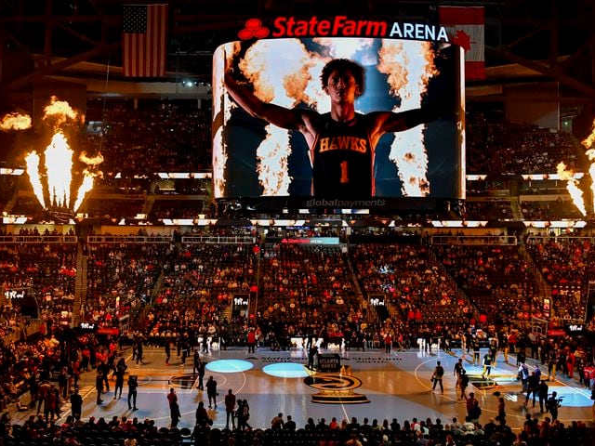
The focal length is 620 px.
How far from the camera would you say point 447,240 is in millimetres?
42078

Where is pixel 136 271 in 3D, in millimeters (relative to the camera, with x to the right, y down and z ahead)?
(-9536, 2885, 36754)

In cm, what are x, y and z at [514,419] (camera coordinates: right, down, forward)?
(663, 601, 1919)

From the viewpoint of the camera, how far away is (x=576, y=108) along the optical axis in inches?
1914

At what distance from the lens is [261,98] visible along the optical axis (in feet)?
79.3

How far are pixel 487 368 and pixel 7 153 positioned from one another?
99.1 ft

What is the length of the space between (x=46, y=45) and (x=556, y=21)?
2811 cm

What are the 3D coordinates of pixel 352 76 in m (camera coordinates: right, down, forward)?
(2.14, -5.67, 24.23)

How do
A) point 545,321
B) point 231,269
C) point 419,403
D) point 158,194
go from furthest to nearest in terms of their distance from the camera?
point 158,194
point 231,269
point 545,321
point 419,403

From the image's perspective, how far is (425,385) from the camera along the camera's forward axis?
2338 cm

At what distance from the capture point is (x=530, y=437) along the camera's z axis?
48.1ft

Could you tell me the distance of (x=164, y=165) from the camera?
44038mm

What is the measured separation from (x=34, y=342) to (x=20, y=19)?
1788cm

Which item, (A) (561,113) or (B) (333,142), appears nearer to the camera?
(B) (333,142)

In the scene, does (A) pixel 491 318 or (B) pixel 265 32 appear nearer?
(B) pixel 265 32

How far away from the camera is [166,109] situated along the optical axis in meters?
50.1

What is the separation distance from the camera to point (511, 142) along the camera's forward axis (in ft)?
149

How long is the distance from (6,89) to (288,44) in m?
18.8

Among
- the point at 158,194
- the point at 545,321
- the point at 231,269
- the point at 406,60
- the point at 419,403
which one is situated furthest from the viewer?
the point at 158,194

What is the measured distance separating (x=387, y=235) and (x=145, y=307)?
1645 cm

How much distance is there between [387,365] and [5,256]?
23.4 metres

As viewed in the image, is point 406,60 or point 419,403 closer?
point 419,403

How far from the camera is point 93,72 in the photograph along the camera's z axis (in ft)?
152
